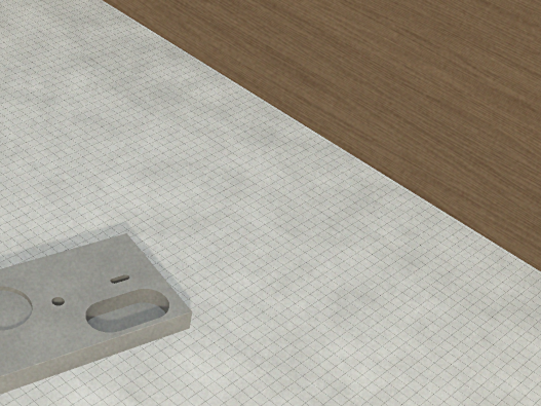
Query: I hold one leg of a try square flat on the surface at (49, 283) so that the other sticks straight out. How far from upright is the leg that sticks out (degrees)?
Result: 0
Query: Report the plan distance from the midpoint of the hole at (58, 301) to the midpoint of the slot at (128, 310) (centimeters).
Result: 5.8
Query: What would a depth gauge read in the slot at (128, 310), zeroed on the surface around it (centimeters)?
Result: 1.6
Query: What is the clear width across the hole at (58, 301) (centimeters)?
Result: 1.1
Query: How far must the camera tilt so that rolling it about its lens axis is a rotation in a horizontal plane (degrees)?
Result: 54
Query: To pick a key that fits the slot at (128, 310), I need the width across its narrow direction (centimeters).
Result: 3.8
